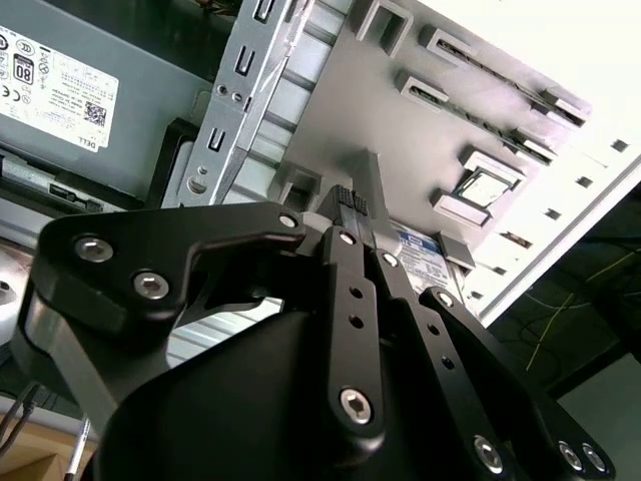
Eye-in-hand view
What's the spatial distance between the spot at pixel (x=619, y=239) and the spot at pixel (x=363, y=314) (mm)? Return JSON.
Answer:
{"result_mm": 1249}
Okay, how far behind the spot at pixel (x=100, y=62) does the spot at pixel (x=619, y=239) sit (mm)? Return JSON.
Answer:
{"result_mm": 872}
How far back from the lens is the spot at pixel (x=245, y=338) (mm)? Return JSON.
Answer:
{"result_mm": 78}
